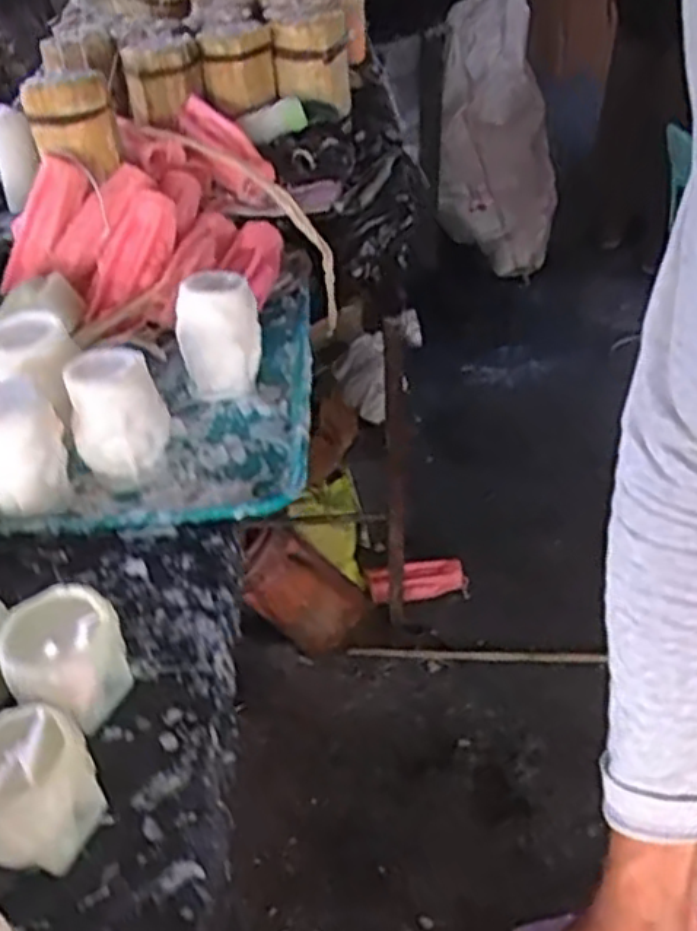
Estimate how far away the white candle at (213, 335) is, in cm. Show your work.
Opposite edges: (209, 271), (228, 400)
Actual size: about 11.7 cm
Size in the image = sqrt((228 - 209)^2 + (400 - 271)^2) = 130 px
Focal length: about 900 px
Depth = focal length * actual size / size in the image = 900 * 11.7 / 130 = 81.0 cm
